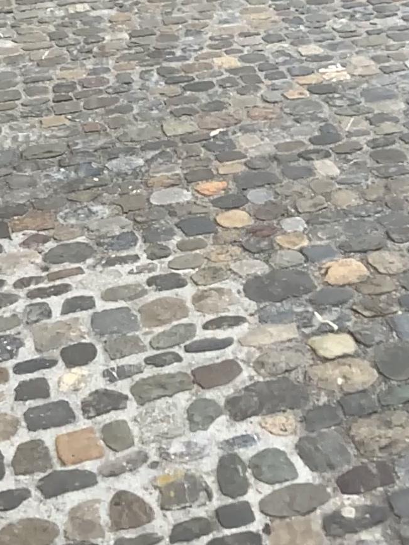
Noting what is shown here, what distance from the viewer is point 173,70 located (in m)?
3.46

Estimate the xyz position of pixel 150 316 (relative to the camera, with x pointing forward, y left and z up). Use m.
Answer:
(2.38, 0.13, -0.10)

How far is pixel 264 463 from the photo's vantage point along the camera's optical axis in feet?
6.59

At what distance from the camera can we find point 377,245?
2590mm

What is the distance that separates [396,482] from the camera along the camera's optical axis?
1968mm

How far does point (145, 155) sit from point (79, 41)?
91 centimetres

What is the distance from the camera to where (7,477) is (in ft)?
6.52

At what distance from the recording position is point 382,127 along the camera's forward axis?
3101 millimetres

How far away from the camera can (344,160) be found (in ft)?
9.63

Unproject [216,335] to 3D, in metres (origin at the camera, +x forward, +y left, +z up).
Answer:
(2.32, -0.03, -0.14)

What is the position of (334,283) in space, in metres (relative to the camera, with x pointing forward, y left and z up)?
(2.47, -0.32, -0.03)

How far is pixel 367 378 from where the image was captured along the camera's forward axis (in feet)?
7.21

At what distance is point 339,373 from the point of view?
2.21m
